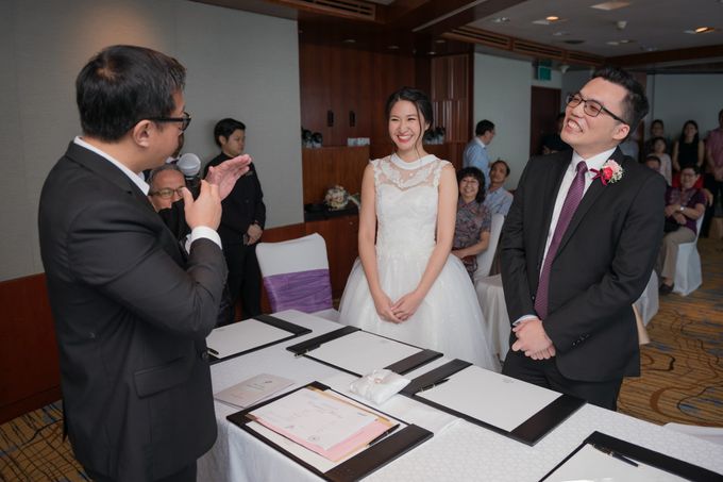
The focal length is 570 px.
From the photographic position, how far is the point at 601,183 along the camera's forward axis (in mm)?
1884

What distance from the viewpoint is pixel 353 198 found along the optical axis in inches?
237

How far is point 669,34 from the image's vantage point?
752cm

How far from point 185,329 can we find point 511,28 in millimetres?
6811

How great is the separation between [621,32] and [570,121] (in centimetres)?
647

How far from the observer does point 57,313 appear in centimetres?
125

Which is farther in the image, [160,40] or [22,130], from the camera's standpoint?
[160,40]

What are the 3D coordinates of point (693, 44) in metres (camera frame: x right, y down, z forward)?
(4.86, -2.88, 8.41)

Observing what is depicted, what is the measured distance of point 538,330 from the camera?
1.90 m

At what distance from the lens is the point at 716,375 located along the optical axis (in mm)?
3799

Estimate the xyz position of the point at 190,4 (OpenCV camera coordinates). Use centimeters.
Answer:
(-129, -179, 435)

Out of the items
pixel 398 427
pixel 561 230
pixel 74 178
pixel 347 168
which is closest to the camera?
pixel 74 178

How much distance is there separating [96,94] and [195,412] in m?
0.73

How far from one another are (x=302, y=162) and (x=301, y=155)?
165 mm

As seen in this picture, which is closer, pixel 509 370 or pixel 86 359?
pixel 86 359

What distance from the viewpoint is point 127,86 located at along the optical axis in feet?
3.78

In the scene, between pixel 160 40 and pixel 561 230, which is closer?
pixel 561 230

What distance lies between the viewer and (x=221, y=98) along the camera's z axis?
4.62 meters

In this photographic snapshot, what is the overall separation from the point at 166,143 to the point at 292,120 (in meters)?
4.08

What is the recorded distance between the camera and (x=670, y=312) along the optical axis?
5.17 metres

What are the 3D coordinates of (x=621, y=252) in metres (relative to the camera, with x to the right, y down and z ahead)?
(0.82, 0.04, 1.81)

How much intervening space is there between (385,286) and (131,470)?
168 cm

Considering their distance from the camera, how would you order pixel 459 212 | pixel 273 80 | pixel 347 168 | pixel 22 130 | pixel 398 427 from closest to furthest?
pixel 398 427, pixel 22 130, pixel 459 212, pixel 273 80, pixel 347 168
